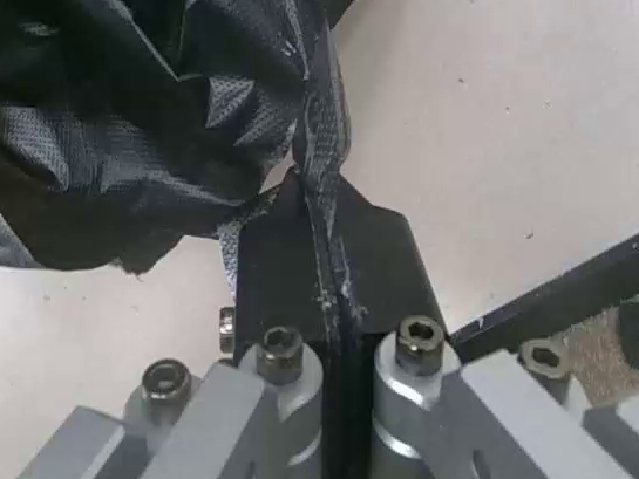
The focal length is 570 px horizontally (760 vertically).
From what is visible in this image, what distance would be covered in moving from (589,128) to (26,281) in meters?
0.455

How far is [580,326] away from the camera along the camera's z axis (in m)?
0.562

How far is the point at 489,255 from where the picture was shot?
51.2cm

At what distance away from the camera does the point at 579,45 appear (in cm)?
38.8

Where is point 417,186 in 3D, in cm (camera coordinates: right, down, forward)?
(7.5, -3.2, 45.3)

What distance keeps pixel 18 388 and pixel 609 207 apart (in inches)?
22.04

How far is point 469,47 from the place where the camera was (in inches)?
14.94

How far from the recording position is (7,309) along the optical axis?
0.474 m

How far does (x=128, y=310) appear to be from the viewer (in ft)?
1.631

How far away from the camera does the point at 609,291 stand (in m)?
0.543

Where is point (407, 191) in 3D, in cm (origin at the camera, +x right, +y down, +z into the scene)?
(6.7, -2.9, 45.3)

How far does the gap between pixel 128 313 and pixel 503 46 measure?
34.9 centimetres

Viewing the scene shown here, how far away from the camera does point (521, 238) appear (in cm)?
50.3

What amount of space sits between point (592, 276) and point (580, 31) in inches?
8.26

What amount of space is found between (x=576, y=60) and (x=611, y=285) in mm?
207

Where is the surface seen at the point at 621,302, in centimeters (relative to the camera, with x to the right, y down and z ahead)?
(27.5, 4.2, 55.0)

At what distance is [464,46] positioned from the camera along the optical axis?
1.240 ft
